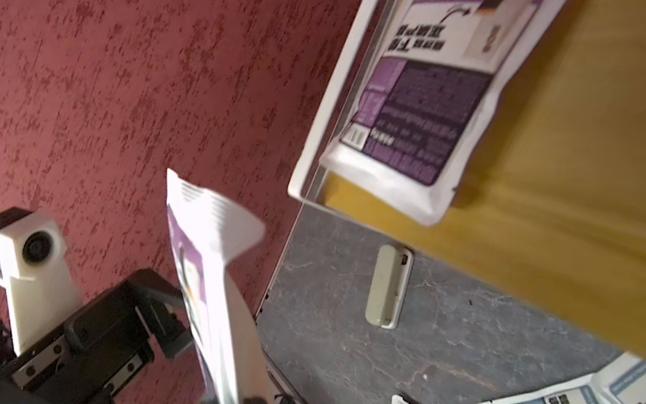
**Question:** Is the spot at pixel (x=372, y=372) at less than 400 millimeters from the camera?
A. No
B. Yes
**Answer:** A

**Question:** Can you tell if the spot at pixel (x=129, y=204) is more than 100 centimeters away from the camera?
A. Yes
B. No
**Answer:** B

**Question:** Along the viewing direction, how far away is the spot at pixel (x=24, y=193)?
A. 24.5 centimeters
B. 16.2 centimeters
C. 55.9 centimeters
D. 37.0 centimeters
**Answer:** C

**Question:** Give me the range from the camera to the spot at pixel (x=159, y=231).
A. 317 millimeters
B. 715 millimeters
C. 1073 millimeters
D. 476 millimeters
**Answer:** B

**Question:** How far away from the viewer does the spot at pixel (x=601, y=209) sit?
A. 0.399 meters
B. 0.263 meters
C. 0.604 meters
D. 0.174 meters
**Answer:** D

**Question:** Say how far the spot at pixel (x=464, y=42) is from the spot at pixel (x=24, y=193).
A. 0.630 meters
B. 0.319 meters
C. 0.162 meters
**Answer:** A

